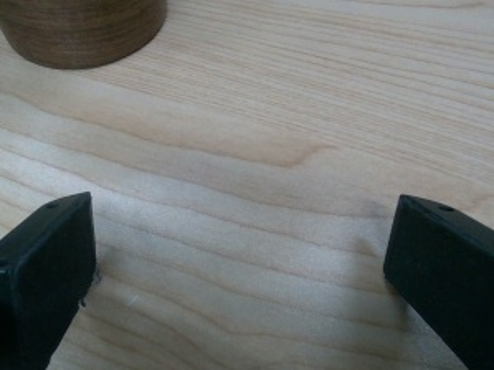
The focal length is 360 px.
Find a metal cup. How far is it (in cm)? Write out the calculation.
Position in the image: (76, 28)
Opposite edges: (4, 34), (156, 34)
Size in pixels = 156 - 4 = 152 px
Physical size ≈ 5.6 cm
Distance = focal length × physical size / size in pixels = 360 × 5.6 / 152 = 13.3 cm
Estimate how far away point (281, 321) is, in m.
0.093
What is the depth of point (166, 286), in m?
0.098
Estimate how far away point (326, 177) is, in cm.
11.3
